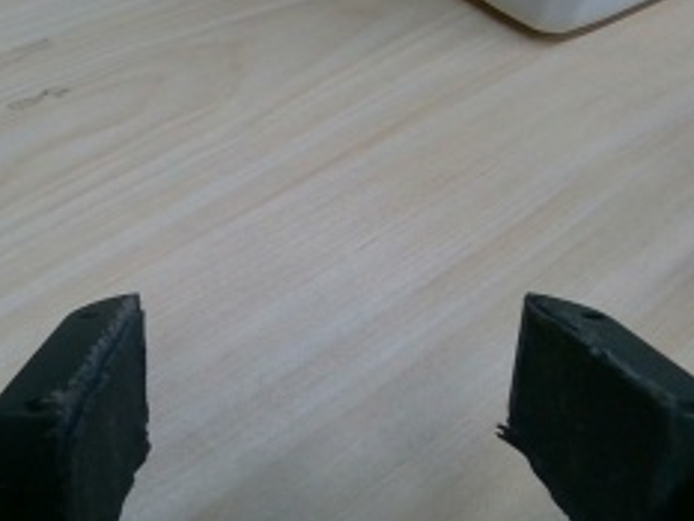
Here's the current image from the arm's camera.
Of pixel (621, 379) and pixel (415, 334), the more distant from the viewpoint is pixel (415, 334).
From the viewpoint of this photo, pixel (93, 159) is 17.5 cm away.
Pixel (120, 78) sits 19.8 cm from the camera.
From where the picture was taken, pixel (78, 352) is about 7.6 cm away.
In this image, the depth of pixel (204, 236) is roughly 16.2 cm.
From the lens, pixel (64, 114) is about 18.5 cm away.
Pixel (204, 236) lies at a distance from pixel (415, 334) of about 5.8 cm.
Pixel (93, 159) lies at a distance from pixel (64, 114) of about 2.2 cm.
